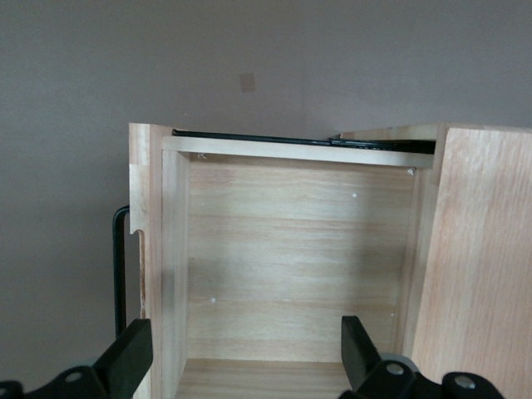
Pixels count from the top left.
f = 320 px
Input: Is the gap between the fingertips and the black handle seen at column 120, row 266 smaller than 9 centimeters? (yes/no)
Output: no
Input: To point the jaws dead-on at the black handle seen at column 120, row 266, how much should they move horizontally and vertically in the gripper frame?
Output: left by 13.8 centimeters / down by 3.8 centimeters
